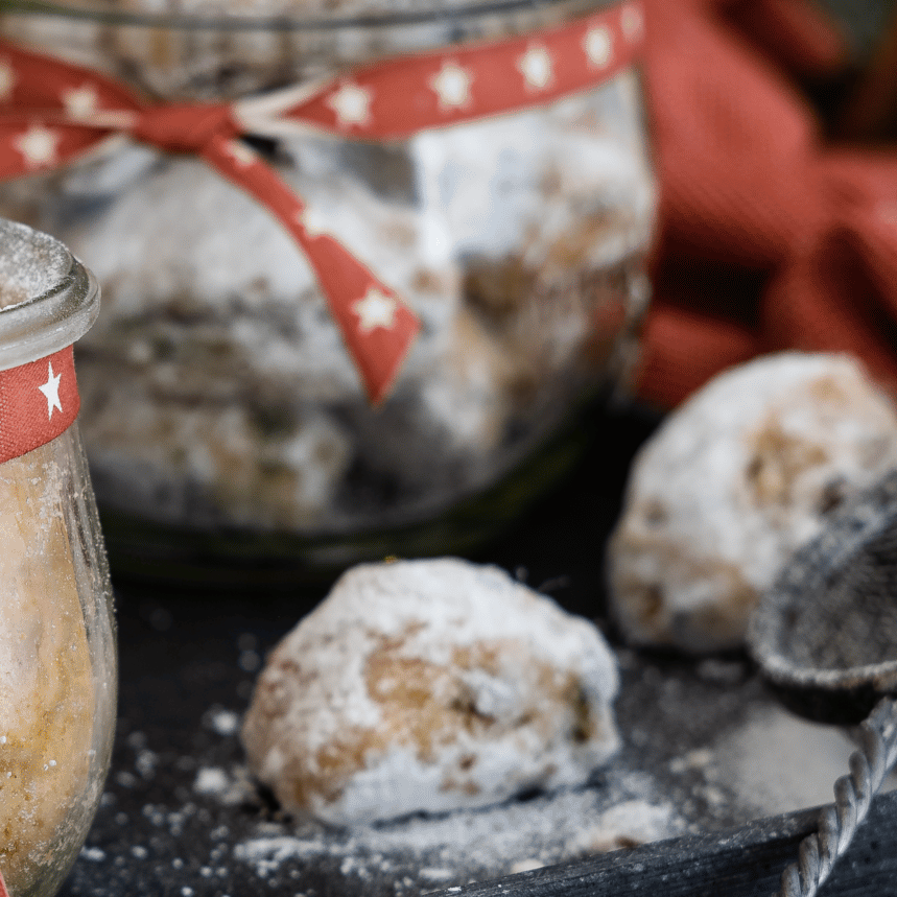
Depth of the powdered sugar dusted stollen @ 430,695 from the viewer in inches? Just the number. 19.1
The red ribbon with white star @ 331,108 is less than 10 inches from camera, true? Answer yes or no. No.
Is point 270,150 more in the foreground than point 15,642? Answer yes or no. No.
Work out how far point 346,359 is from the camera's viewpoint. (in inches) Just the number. 21.0
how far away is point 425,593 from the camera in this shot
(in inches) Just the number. 19.4
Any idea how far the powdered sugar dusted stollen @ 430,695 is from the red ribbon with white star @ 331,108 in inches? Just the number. 3.4
